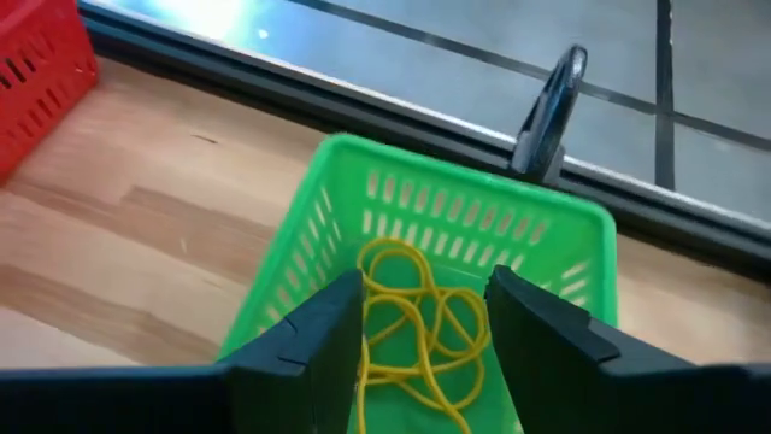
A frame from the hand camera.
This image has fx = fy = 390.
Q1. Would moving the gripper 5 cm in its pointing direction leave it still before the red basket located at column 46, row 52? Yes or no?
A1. yes

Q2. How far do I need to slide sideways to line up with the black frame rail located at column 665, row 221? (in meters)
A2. Close to 0.127 m to the right.

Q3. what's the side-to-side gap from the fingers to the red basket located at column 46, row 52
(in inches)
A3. Maybe 6.9 in to the left.

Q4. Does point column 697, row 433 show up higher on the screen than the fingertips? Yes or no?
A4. No.

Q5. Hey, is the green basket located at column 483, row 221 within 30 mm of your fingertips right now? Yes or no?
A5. no

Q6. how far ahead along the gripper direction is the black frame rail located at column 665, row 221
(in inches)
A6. 3.4 in along the approach axis.

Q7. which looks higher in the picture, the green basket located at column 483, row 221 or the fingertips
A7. The green basket located at column 483, row 221 is higher in the picture.

